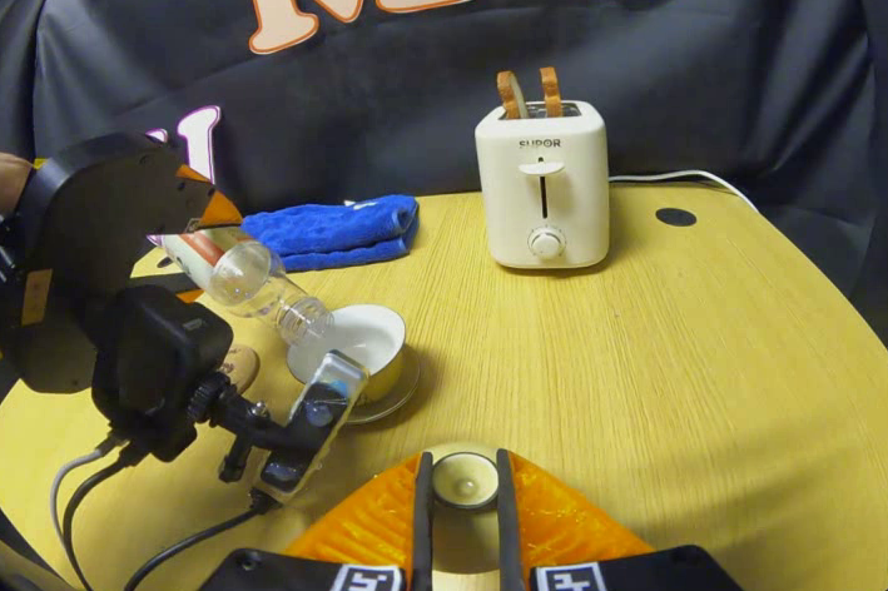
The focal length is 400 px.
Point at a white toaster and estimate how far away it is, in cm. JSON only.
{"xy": [541, 154], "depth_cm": 33.2}
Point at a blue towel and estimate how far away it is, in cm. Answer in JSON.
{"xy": [323, 236], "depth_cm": 50.1}
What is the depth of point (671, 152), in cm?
52.6
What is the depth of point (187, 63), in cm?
49.5
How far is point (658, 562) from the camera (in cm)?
6.3
